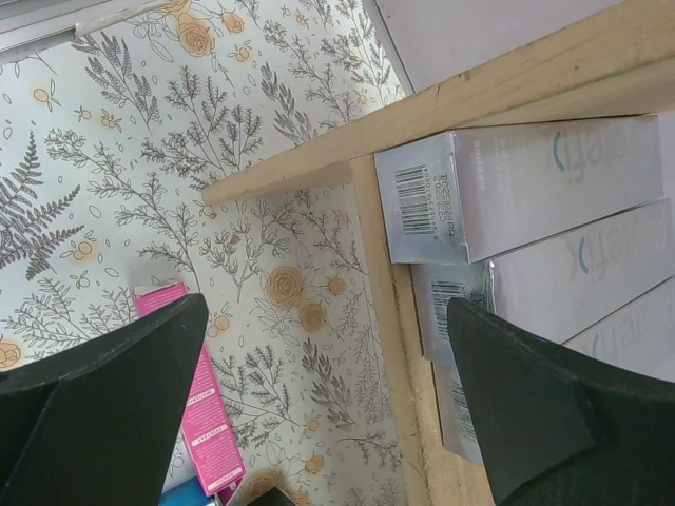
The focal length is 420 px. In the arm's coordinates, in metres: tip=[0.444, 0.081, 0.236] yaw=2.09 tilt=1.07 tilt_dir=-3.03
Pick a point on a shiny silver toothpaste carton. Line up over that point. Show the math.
Shiny silver toothpaste carton: at (469, 194)
Spot straight below the gripper: (168, 291)
Offset right in the picture ~ 0.025 m
Offset up in the picture ~ 0.038 m
Picture right, in the arm's axes = (cos(yaw), sin(yaw)) = (cos(2.09), sin(2.09)) = (-0.496, 0.868)
Picture up, in the arm's axes = (-sin(yaw), cos(yaw)) = (-0.868, -0.496)
Move = offset right * picture right + offset up * picture up = 0.025 * (-0.496, 0.868) + 0.038 * (-0.868, -0.496) = (-0.045, 0.003) m
Goal = tip + move = (0.444, 0.081) + (-0.045, 0.003) = (0.399, 0.084) m
Distance to move = sqrt((-0.045)**2 + 0.003**2) = 0.045 m
Already lined up (within 0.02 m)? 0.045 >= 0.02, so no
